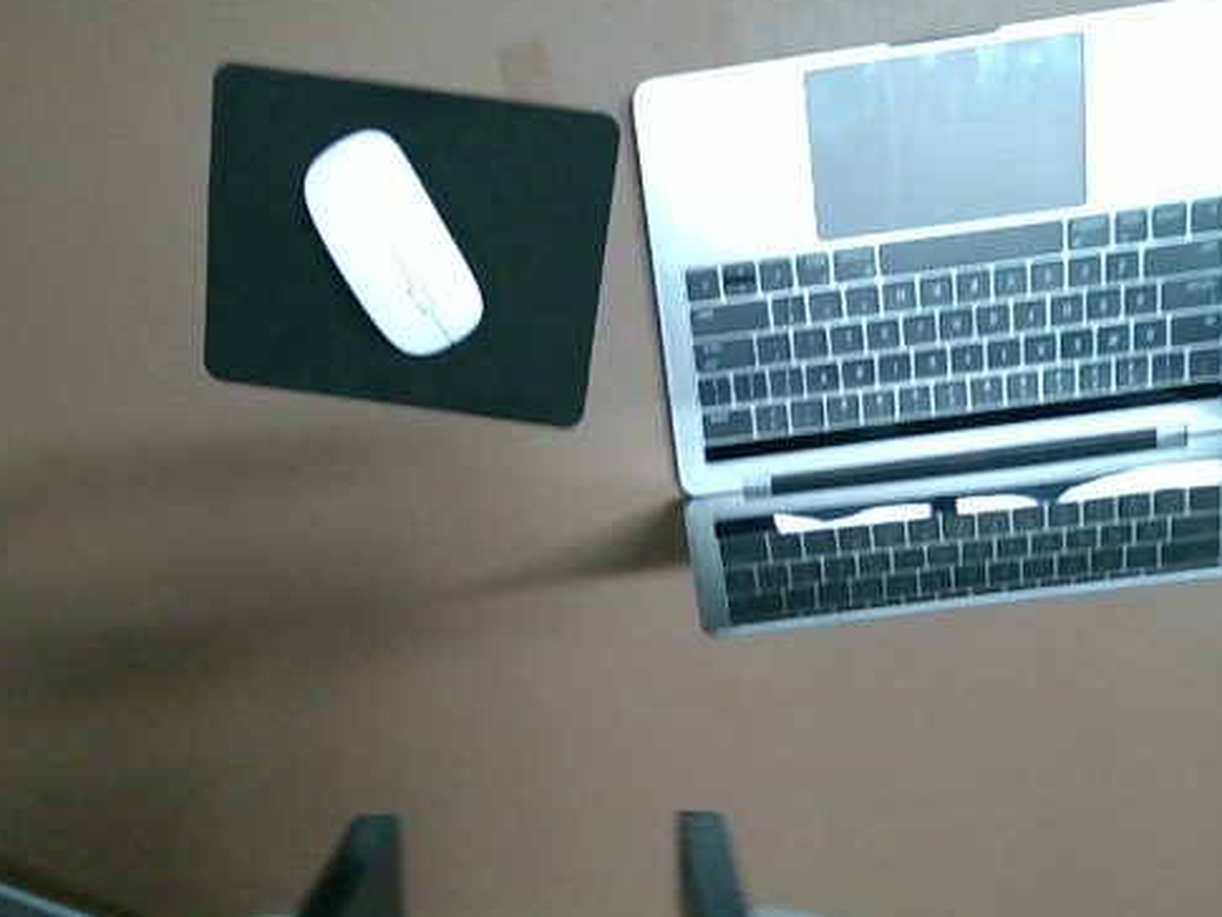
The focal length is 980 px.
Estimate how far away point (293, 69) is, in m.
0.483
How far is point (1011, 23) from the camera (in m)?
0.468
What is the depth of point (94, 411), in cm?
53.1
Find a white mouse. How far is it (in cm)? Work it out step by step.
Pixel: (376, 220)
Edges: (334, 145), (448, 346)
Apparent span = sqrt((448 - 334)^2 + (346 - 145)^2) = 231 px
True span: about 11.2 cm
Depth = focal length * true span / apparent span = 980 * 11.2 / 231 = 47.5 cm
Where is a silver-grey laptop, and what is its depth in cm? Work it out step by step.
Pixel: (936, 253)
Edges: (946, 41), (998, 461)
Apparent span = sqrt((998 - 946)^2 + (461 - 41)^2) = 423 px
True span: about 21.1 cm
Depth = focal length * true span / apparent span = 980 * 21.1 / 423 = 48.9 cm
